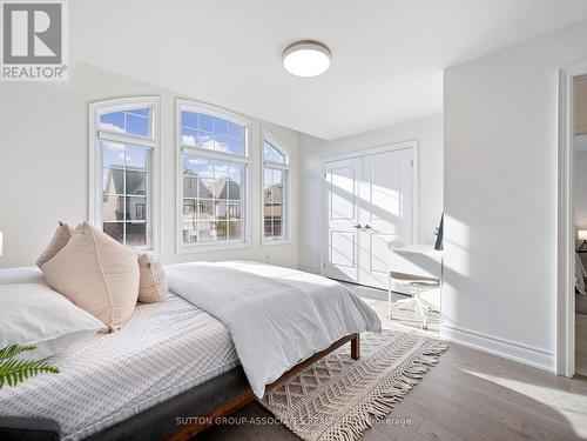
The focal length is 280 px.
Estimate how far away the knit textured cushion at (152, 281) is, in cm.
159.7
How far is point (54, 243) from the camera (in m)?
1.597
